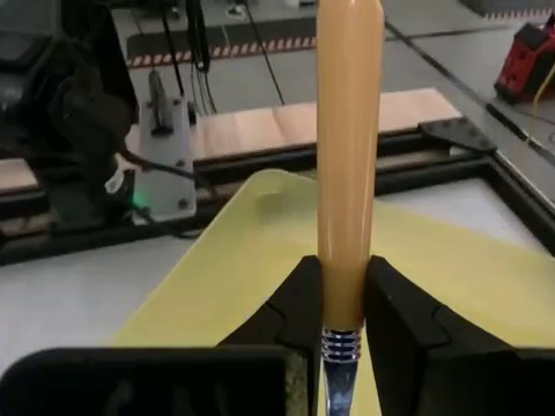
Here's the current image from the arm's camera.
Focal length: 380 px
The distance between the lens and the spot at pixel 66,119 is 23.4 centimetres.
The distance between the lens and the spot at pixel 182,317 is 23.4 centimetres.
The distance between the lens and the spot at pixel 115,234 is 31.1 centimetres.
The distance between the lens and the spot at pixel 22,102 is 21.4 centimetres.
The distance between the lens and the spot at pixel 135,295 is 28.6 centimetres.
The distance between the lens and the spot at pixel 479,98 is 211.0 centimetres.
